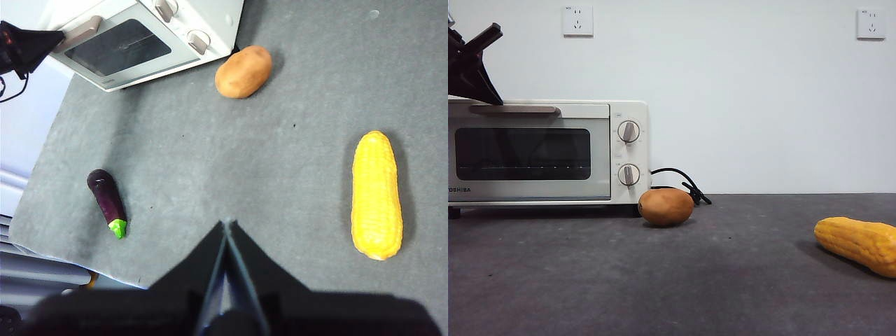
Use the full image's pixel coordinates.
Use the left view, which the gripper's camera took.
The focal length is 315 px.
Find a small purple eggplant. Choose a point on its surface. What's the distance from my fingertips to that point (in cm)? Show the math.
Where the fingertips would meet: at (229, 227), depth ≈ 13.4 cm
Small purple eggplant: at (107, 204), depth ≈ 56.2 cm
Forward = object depth - fingertip depth = 56.2 - 13.4 = 42.8 cm
Right of the fingertips ≈ -21.7 cm
Down from the fingertips ≈ 4.0 cm
Distance = √(forward² + right² + down²) = √(42.8² + (-21.7)² + 4.0²) = 48.2 cm
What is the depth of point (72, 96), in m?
0.899
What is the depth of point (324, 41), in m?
0.457
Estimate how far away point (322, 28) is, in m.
0.469
